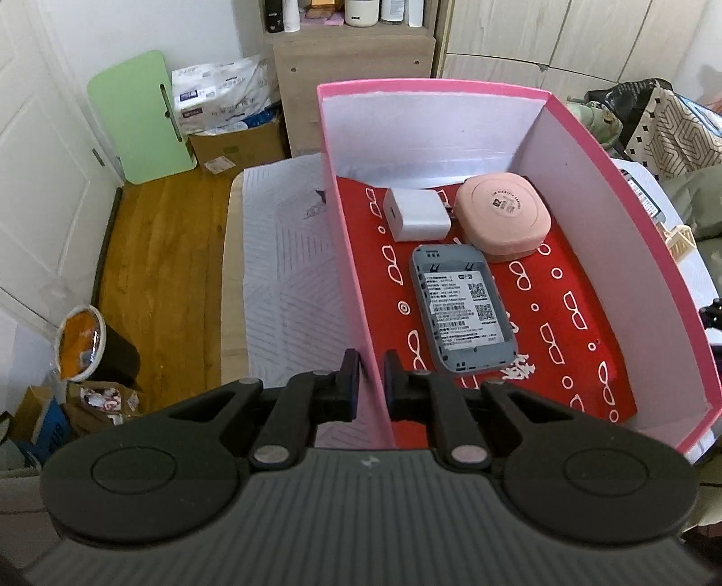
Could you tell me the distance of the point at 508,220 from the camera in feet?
0.816

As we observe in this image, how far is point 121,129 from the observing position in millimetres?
1052

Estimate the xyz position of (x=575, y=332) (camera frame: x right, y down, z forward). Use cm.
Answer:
(16.1, 4.4, 22.5)

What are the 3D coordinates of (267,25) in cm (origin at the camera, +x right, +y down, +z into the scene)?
(-28.4, -71.0, 73.0)

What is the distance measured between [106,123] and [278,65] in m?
0.890

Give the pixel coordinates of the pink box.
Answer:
(667, 280)

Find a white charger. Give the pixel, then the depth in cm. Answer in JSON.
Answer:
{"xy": [417, 214], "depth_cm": 25.0}

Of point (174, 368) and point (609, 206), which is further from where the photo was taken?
point (174, 368)

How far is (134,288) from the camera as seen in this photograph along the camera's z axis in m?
1.043

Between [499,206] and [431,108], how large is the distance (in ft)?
0.318

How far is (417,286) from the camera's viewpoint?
0.232 metres

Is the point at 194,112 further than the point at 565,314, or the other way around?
the point at 194,112

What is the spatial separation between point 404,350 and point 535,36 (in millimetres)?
1053

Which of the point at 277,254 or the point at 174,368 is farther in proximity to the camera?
the point at 174,368

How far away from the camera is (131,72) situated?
87.1 centimetres

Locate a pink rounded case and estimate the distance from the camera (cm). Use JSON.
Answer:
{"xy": [503, 216], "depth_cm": 25.1}

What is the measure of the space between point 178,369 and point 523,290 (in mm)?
1022

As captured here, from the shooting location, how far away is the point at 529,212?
25.1 cm

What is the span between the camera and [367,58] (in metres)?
0.813

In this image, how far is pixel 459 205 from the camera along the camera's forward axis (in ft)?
0.858
